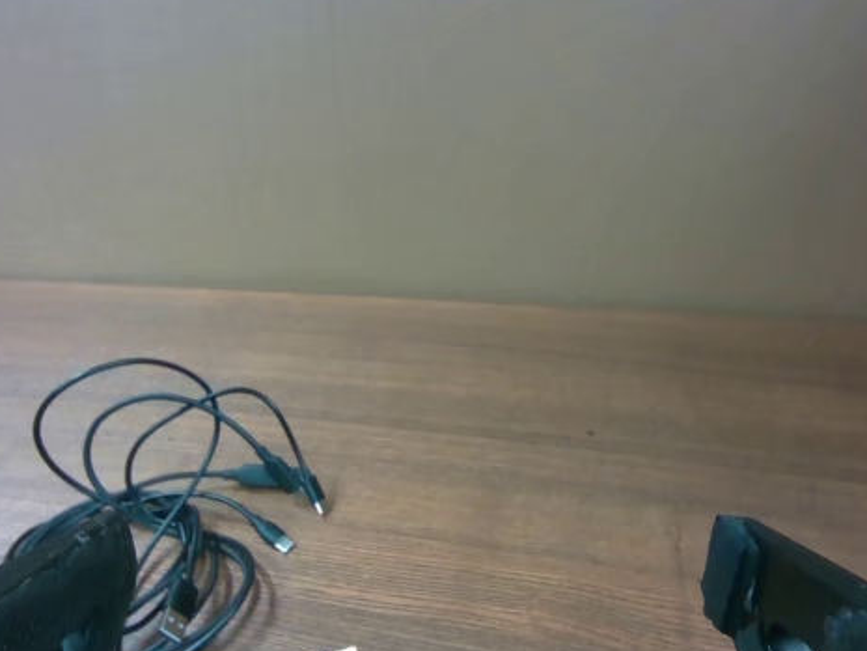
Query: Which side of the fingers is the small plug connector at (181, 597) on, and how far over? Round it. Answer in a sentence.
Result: I need to move sideways to line up with the small plug connector at (181, 597), and the move is 12 centimetres to the left.
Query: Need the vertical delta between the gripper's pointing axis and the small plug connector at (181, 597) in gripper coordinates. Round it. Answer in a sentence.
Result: In the end effector frame, the vertical misalignment between the approach axis and the small plug connector at (181, 597) is 17 centimetres down.
